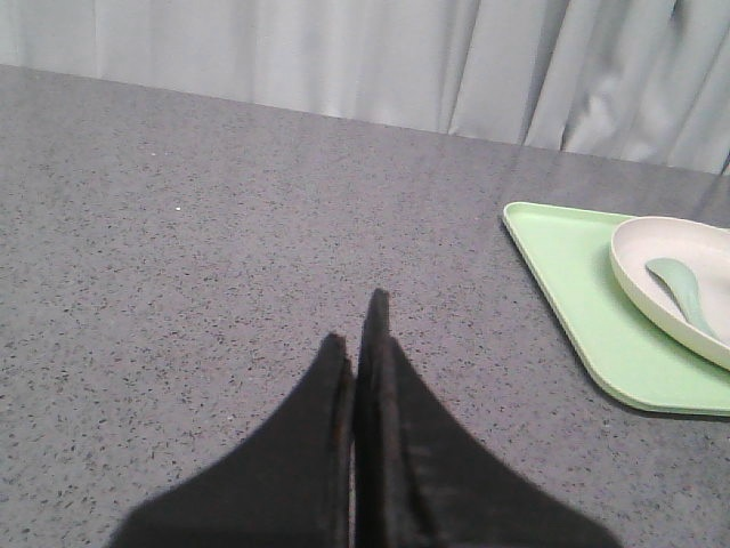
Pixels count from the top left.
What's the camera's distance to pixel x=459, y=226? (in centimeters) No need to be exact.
54 cm
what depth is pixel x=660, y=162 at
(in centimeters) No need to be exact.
81 cm
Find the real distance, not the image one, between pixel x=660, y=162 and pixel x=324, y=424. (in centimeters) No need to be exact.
85 cm
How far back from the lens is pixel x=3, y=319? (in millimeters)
333 mm
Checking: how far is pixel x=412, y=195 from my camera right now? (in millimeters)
571 mm
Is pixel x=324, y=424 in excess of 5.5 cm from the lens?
yes
